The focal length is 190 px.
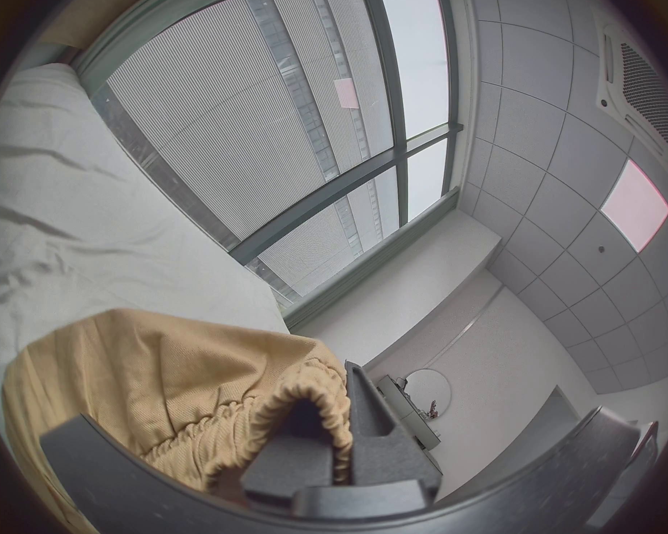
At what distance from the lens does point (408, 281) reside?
2048mm

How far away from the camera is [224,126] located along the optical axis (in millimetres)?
791

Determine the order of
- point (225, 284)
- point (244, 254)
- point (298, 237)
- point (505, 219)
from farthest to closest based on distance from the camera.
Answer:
point (505, 219) > point (298, 237) > point (244, 254) > point (225, 284)

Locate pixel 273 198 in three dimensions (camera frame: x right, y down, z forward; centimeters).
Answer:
(-43.4, -48.7, 126.2)

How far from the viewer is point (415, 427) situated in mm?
1532

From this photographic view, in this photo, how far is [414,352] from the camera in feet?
7.424

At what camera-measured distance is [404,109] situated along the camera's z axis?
124.0 cm

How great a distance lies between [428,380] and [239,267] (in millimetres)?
2501

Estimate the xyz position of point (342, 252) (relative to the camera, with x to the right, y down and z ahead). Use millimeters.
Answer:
(85, -147, 1873)

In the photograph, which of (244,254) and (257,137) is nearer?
(257,137)

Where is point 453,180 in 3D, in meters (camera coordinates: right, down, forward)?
(1.588, -1.155, 2.098)

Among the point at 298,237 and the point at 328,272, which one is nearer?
the point at 298,237

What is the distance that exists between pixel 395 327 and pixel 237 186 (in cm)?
187.9

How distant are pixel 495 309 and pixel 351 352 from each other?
2.236 m

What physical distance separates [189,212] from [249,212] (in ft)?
1.329

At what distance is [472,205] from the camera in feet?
6.755

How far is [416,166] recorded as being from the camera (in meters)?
1.678

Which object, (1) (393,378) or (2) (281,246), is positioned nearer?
(2) (281,246)

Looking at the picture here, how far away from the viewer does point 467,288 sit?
243.7cm

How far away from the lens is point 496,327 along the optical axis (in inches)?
81.82

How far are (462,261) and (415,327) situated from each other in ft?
3.233

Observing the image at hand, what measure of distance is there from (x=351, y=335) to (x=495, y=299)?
2275 mm

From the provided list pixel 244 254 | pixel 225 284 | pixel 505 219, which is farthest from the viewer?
pixel 505 219
